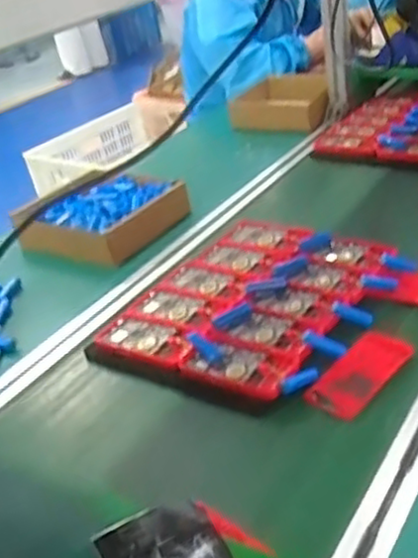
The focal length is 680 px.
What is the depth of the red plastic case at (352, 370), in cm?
71.7
